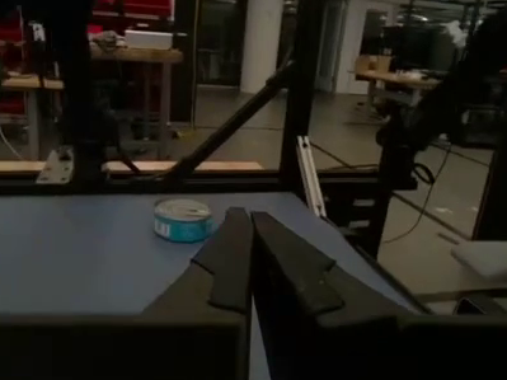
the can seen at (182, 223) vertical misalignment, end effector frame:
21.0 centimeters down
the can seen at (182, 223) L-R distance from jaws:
5.9 centimeters left
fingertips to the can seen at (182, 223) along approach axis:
39.2 centimeters
